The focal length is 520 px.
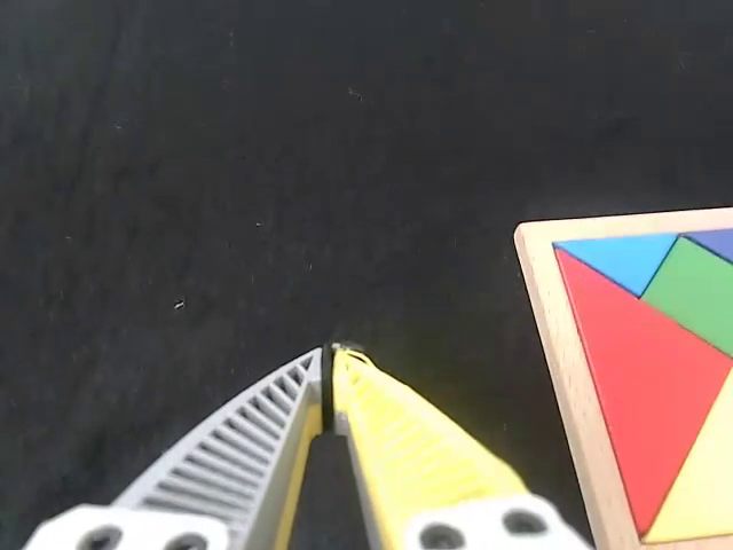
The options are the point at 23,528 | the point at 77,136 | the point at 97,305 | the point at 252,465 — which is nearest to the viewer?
the point at 252,465

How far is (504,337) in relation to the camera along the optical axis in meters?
0.18

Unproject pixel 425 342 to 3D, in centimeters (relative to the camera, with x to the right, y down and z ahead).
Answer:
(2.5, 2.6, 18.1)

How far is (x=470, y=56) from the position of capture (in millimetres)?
241

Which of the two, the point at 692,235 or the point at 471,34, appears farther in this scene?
the point at 471,34

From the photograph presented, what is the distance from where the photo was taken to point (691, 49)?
23.6 centimetres

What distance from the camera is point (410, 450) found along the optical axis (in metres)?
0.09

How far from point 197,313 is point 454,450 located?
120mm

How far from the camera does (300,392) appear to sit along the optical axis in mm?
110

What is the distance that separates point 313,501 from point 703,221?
6.78 inches

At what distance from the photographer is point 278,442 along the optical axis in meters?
0.10

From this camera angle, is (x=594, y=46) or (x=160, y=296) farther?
(x=594, y=46)

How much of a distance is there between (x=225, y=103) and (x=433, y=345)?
14.0 centimetres

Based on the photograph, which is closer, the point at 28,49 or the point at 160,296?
the point at 160,296

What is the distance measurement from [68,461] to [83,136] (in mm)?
132

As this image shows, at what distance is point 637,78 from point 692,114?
27mm

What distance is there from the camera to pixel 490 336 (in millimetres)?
182

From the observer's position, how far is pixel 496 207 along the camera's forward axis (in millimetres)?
206

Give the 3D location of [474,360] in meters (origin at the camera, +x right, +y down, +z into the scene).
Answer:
(0.041, 0.031, 0.178)

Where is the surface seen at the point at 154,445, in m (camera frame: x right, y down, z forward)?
(-0.063, 0.056, 0.165)

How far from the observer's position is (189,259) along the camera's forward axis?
0.641 feet

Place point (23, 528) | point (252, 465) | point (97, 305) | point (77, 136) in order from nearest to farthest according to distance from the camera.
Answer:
point (252, 465) < point (23, 528) < point (97, 305) < point (77, 136)

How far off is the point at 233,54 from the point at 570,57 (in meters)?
0.15
